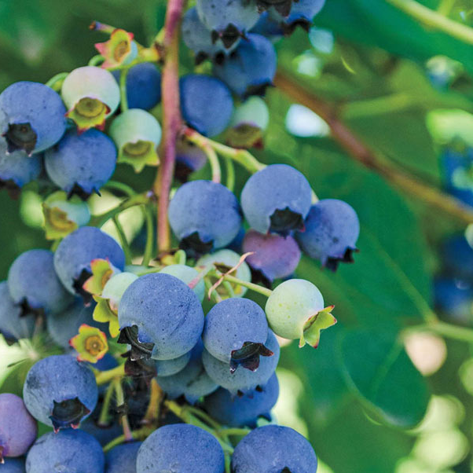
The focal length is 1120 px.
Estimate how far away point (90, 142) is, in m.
0.21
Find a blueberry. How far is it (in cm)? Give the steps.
Position in the image: (159, 317)
Edge pixels: (144, 275), (174, 357)
Size in the image = √((174 - 144)² + (357 - 275)²) = 87 px
Real size ≈ 1.4 cm
Distance from the camera = focal length × real size / size in the image = 1120 × 1.4 / 87 = 18.0 cm
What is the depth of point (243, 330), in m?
0.18
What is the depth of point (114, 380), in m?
0.21
